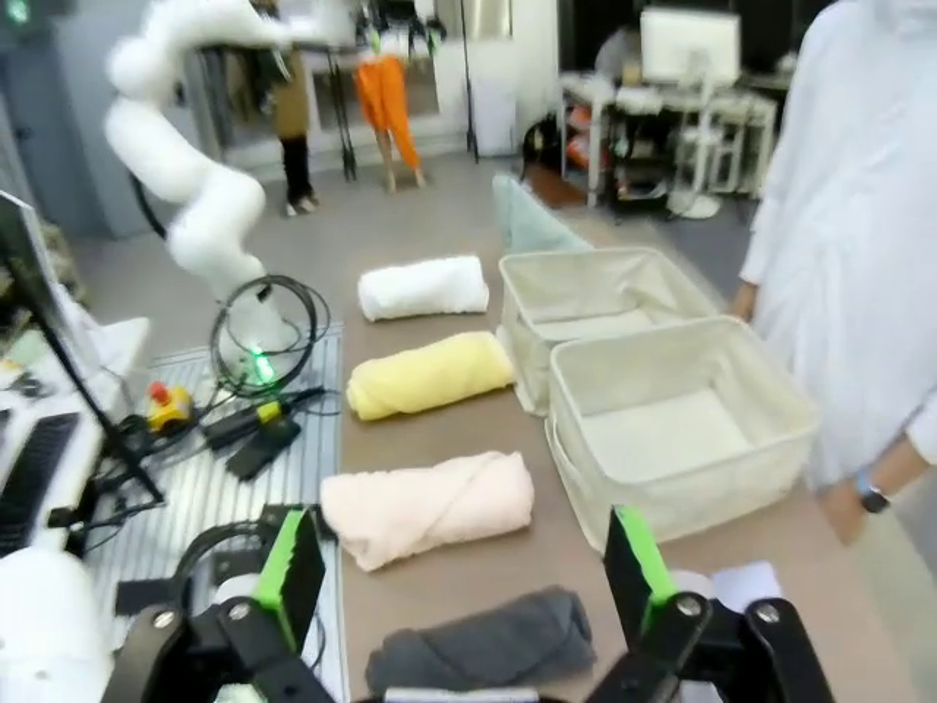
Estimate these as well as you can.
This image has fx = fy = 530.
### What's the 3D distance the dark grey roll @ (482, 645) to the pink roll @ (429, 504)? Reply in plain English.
6.6 inches

